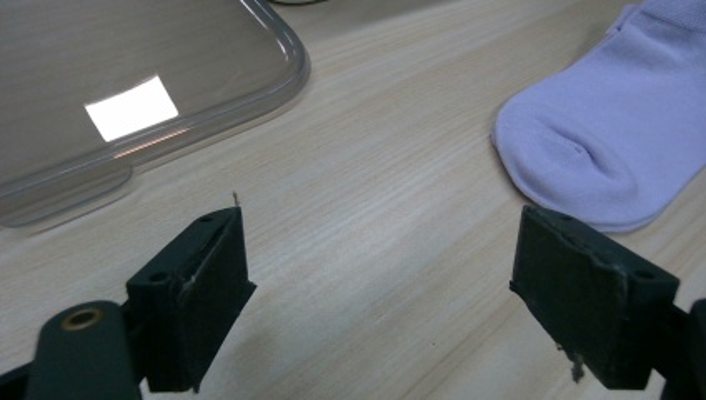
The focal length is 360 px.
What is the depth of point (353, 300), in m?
0.13
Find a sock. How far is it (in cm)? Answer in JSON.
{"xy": [598, 135], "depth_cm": 18.9}
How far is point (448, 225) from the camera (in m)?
0.15
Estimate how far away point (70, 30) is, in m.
0.18
